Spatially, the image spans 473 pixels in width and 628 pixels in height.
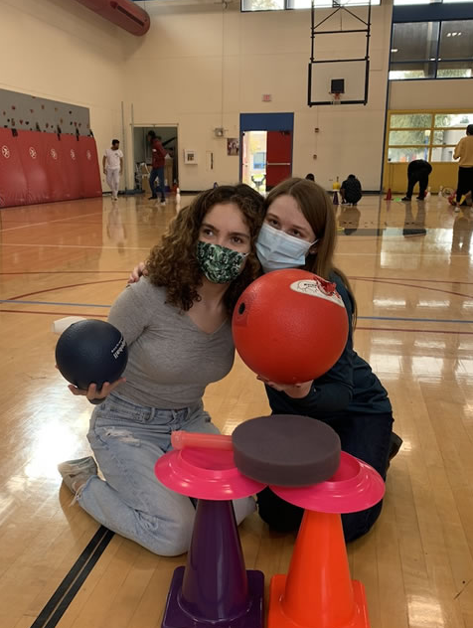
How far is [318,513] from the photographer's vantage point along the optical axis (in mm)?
1579

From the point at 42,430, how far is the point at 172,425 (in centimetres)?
88

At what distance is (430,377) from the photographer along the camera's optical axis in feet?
11.4

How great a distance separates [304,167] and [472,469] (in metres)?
18.7

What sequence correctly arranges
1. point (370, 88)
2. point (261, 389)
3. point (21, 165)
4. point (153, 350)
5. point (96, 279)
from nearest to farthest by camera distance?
point (153, 350), point (261, 389), point (96, 279), point (21, 165), point (370, 88)

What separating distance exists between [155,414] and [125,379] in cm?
23

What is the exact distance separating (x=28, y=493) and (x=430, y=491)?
159cm

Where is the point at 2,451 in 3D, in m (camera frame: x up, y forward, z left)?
(-0.61, 2.56, 1.04)

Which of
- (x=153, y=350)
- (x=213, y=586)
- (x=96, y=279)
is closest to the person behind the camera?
(x=213, y=586)

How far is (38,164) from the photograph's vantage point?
15.1 meters

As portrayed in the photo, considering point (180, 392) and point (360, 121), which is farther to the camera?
point (360, 121)

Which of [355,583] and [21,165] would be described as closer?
[355,583]

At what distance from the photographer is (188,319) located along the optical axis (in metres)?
2.02

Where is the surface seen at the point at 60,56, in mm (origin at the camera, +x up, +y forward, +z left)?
(7118, 16214, 4878)

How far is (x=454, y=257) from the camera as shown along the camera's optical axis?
7522 millimetres

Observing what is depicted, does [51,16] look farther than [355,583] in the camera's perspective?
Yes

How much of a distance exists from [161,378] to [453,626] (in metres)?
1.19

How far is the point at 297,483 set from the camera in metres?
1.46

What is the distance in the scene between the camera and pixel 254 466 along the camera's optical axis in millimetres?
1476

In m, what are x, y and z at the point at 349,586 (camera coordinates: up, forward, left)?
(-0.76, 1.60, -0.31)

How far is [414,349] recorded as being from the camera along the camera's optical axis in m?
3.96

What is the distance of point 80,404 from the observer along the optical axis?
304 centimetres

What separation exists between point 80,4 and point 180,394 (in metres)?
17.9
